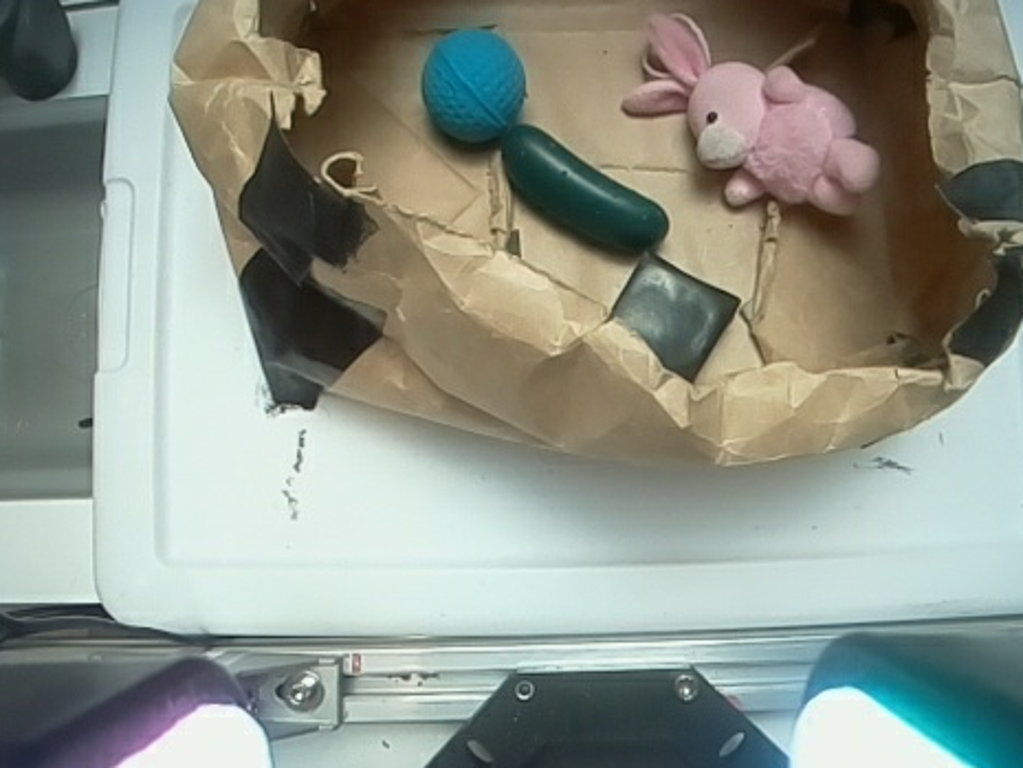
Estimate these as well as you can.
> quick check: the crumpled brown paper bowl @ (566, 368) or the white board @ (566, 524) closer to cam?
Pretty sure it's the crumpled brown paper bowl.
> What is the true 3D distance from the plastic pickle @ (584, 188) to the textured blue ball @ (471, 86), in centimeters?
Best guess: 5.6 cm.
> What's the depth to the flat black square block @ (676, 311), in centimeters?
27.5 cm from the camera.
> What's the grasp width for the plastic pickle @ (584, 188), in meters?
I'd put it at 0.026 m.
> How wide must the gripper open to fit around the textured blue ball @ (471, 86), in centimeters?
My estimate is 3.9 cm.
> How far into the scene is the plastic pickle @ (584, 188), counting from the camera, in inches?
It's about 10.9 in away.
